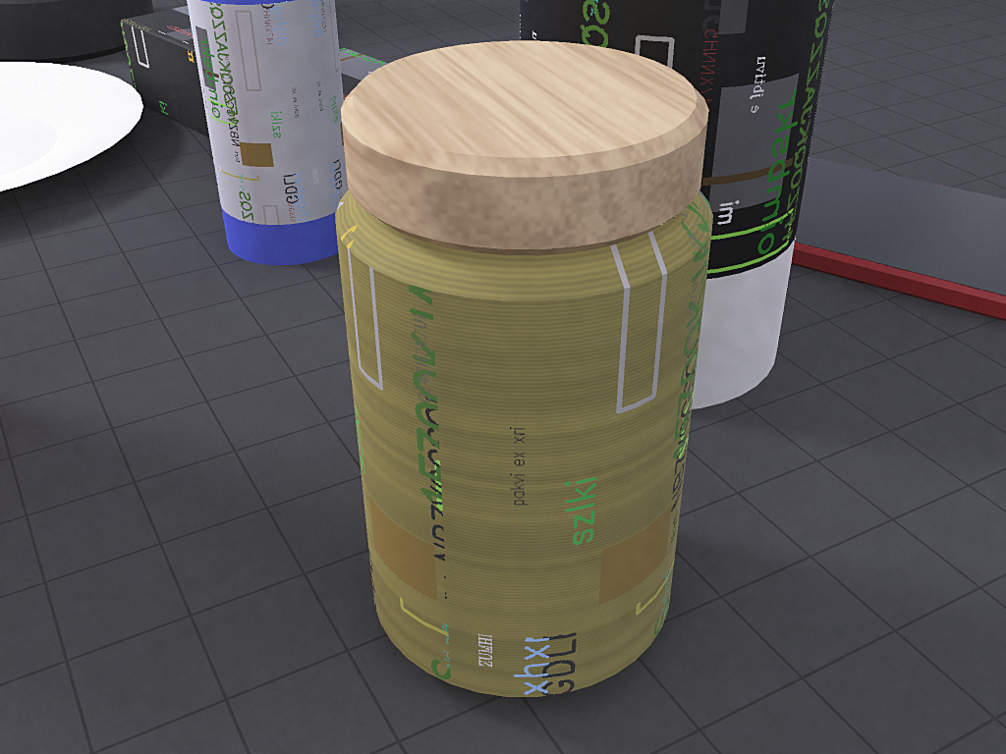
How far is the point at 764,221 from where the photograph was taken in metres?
0.264

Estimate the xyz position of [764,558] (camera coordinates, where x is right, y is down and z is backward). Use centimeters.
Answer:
(5.9, 4.1, -24.1)

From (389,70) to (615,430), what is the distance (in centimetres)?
7.0

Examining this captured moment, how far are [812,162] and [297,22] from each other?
20.2 cm

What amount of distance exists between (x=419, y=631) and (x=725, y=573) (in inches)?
2.92

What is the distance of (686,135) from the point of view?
0.512ft

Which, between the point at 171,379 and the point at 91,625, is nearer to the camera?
the point at 91,625

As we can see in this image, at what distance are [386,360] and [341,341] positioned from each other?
0.152m

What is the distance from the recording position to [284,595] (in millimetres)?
232

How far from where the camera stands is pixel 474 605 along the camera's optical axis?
0.623 ft

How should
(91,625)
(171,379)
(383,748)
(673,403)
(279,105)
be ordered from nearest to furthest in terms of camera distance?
1. (673,403)
2. (383,748)
3. (91,625)
4. (171,379)
5. (279,105)

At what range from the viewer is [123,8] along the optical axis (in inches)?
21.46

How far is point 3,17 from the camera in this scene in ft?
1.711

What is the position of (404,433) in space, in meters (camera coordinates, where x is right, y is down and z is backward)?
(-0.016, 0.009, -0.176)

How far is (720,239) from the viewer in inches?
10.26

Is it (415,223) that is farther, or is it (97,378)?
(97,378)

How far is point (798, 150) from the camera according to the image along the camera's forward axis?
0.859 ft
